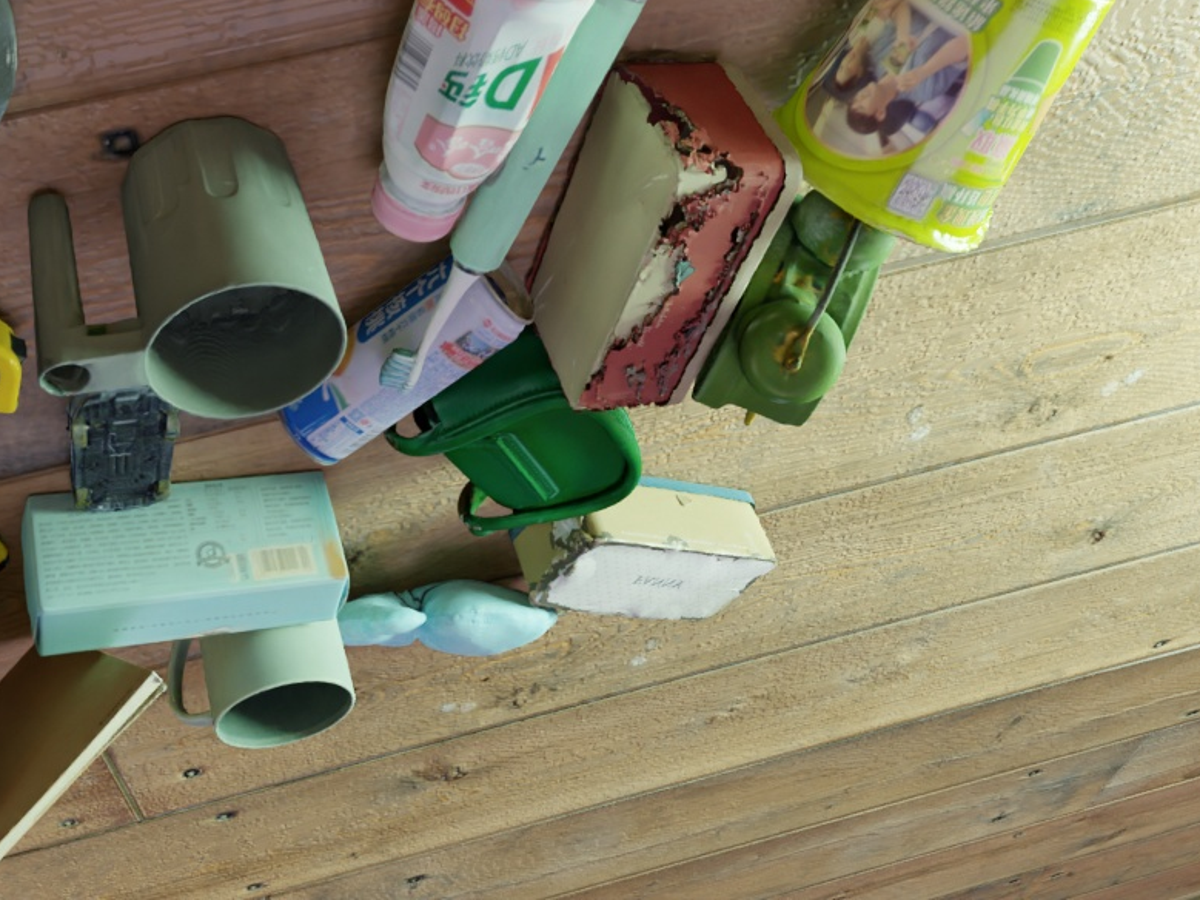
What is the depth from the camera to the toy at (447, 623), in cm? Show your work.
Opposite edges: (342, 607), (553, 626)
True size across the view ≈ 14.0 cm
Size in pixels = √((553 − 342)² + (626 − 607)²) = 212 px
Focal length ≈ 1410 px
Distance from the camera = focal length × true size / size in pixels = 1410 × 14.0 / 212 = 93.1 cm
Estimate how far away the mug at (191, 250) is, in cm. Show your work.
Opposite edges: (31, 288), (334, 288)
True size across the view ≈ 12.7 cm
Size in pixels = 334 − 31 = 303 px
Distance from the camera = focal length × true size / size in pixels = 1410 × 12.7 / 303 = 59.1 cm
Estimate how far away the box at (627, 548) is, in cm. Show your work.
Opposite edges: (529, 597), (754, 505)
True size across the view ≈ 16.1 cm
Size in pixels = √((754 − 529)² + (597 − 505)²) = 243 px
Distance from the camera = focal length × true size / size in pixels = 1410 × 16.1 / 243 = 93.4 cm
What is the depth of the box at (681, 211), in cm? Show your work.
Opposite edges: (724, 65), (587, 410)
True size across the view ≈ 17.5 cm
Size in pixels = √((724 − 587)² + (410 − 65)²) = 371 px
Distance from the camera = focal length × true size / size in pixels = 1410 × 17.5 / 371 = 66.5 cm
